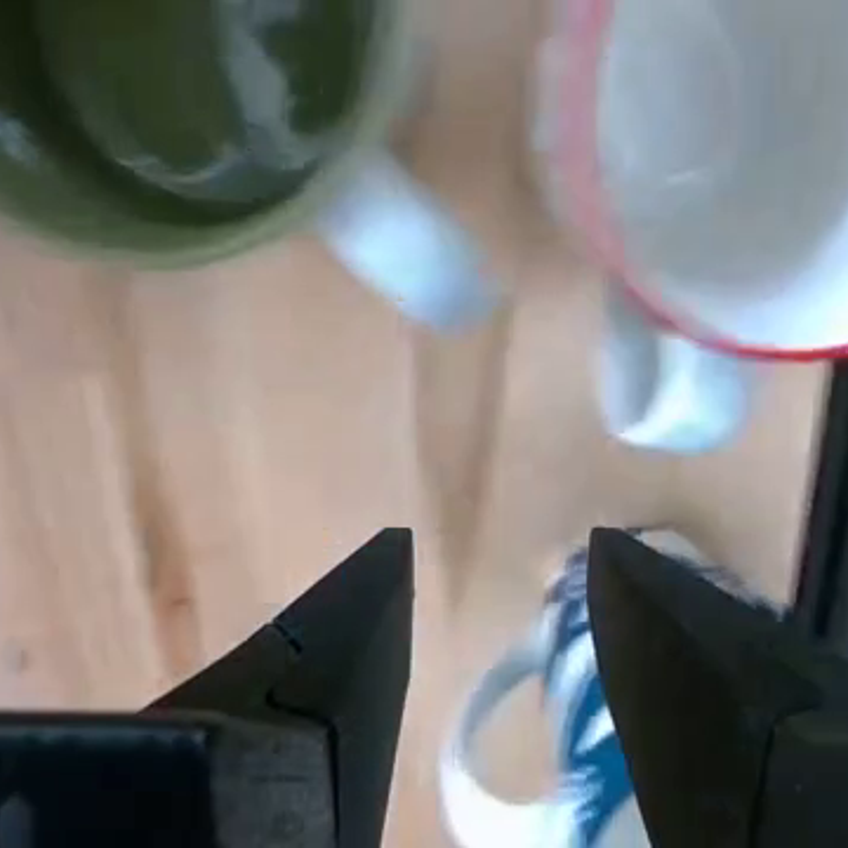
Operator: How much farther forward along the approach axis is the red-netted white mug near 773,267 than the fingertips? Use mm.
Robot: 40mm.
Operator: Looking at this frame, should the TCP go left to align with the red-netted white mug near 773,267? True or false?
Robot: False.
Operator: How far is the blue-and-white mug near 601,792 from the end of the gripper fingers? Use mm.
Robot: 89mm.
Operator: Does the white handle near 396,236 lie left or right of the jaws?
Robot: Left.
Operator: How far forward until the jaws are level with the white handle near 396,236? Use mm.
Robot: 47mm.
Operator: Please tell me how far I should go up or down in the tool frame to center on the red-netted white mug near 773,267. Use mm.
Robot: 37mm up.
